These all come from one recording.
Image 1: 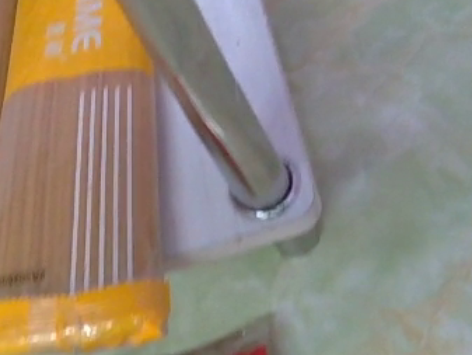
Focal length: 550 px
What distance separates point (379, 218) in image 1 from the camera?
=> 28.1 centimeters
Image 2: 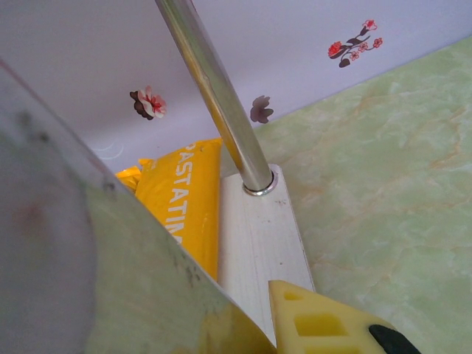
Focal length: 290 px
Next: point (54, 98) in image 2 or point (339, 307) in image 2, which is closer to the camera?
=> Point (339, 307) in image 2
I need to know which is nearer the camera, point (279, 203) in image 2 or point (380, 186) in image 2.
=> Point (279, 203) in image 2
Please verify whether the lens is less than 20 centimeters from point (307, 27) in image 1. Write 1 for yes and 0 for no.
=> 0
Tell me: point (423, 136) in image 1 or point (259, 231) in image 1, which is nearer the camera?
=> Point (259, 231) in image 1
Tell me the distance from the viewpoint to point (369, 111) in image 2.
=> 34.8 centimeters
